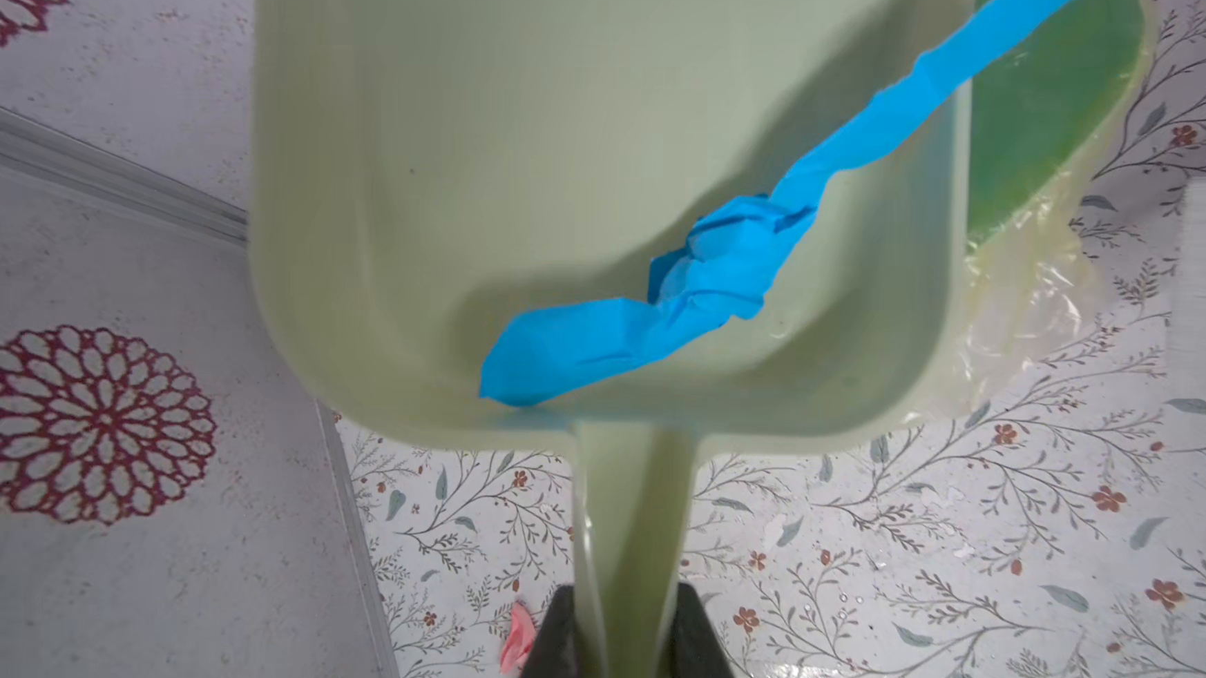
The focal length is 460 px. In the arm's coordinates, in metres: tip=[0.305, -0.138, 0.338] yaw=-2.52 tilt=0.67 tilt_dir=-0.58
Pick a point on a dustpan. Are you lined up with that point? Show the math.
Dustpan: at (518, 99)
Where the gripper would land if lowered straight down: (619, 615)
Error right in the image ≈ -0.017 m
Error up in the image ≈ 0.100 m
Image right, in the arm's axes = (cos(yaw), sin(yaw)) = (cos(-2.52), sin(-2.52)) = (-0.813, -0.582)
Image up, in the arm's axes = (-sin(yaw), cos(yaw)) = (0.582, -0.813)
Move = error right * image right + error up * image up = -0.017 * (-0.813, -0.582) + 0.100 * (0.582, -0.813) = (0.072, -0.071) m
Goal = tip + move = (0.305, -0.138) + (0.072, -0.071) = (0.377, -0.209) m
Distance to move = sqrt(0.072^2 + (-0.071)^2) = 0.101 m
Lined up (within 0.02 m)? 0.101 >= 0.02, so no
